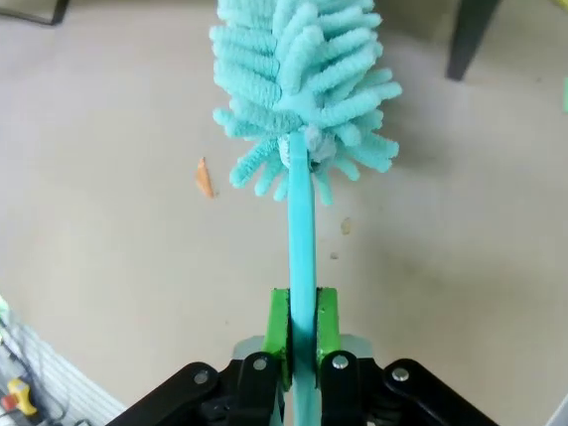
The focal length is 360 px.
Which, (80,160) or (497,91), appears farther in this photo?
(80,160)

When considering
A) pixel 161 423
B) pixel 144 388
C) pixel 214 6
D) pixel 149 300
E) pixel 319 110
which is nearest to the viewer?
pixel 161 423

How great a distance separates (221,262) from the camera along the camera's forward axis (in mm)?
273

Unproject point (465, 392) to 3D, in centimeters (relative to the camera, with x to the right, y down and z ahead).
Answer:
(13.6, 13.4, 22.1)

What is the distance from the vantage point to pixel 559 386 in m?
0.193

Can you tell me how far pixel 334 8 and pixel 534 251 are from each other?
19.1 cm

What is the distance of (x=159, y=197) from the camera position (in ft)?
0.934

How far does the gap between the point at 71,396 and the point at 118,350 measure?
492 mm

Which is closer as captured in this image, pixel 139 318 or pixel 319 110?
pixel 319 110

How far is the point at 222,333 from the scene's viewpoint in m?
0.282

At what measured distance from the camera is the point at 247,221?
26.0 centimetres

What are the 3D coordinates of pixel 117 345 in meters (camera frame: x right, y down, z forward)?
(-0.177, 0.138, 0.333)

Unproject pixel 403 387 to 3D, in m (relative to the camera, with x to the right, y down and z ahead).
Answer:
(0.033, 0.048, 0.087)

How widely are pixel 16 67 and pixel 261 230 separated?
40.1 centimetres

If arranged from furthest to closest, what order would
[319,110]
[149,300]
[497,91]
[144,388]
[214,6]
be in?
[144,388], [149,300], [214,6], [497,91], [319,110]

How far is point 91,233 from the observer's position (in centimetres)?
32.1

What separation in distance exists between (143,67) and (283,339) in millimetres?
262

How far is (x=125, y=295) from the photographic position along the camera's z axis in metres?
0.316

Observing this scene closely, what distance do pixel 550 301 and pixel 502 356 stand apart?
0.053 meters

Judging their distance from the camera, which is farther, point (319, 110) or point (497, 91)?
point (497, 91)

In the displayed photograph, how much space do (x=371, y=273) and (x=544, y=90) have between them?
0.563 feet

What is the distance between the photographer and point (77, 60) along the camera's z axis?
0.992 ft

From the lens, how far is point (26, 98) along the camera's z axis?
1.120 feet
